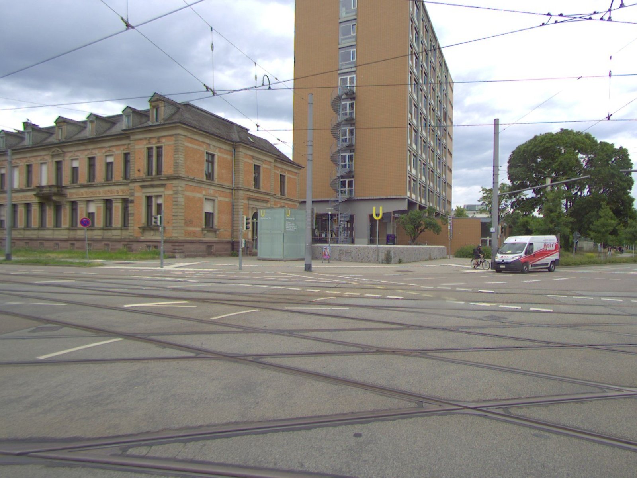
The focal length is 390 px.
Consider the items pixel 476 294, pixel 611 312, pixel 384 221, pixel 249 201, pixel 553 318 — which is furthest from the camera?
pixel 384 221

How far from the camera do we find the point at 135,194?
3565 cm

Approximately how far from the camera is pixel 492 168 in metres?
28.8

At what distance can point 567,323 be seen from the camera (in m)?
7.08

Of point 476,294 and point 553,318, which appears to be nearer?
point 553,318

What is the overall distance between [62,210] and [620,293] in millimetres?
46673

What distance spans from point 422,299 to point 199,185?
97.2 ft

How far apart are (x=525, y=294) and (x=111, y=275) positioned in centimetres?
1533

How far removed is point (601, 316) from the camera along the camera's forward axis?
304 inches

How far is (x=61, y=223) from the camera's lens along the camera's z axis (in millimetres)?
41724

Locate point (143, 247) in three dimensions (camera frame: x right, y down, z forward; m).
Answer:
(-14.48, 0.72, 33.39)

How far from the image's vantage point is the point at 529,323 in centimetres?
712

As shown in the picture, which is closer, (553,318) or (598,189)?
(553,318)

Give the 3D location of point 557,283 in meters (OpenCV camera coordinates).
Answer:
(8.99, 1.62, 14.21)

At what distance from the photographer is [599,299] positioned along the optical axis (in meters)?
10.2

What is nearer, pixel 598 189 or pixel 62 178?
pixel 62 178

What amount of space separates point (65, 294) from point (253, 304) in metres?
5.39

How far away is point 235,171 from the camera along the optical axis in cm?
3937

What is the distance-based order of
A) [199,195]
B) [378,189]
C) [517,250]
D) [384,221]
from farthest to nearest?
[384,221]
[378,189]
[199,195]
[517,250]

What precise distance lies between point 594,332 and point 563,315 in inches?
60.1

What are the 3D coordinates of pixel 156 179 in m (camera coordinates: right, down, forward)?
(-13.76, -4.91, 34.38)

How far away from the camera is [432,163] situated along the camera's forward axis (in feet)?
244

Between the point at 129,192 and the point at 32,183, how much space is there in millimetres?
13711
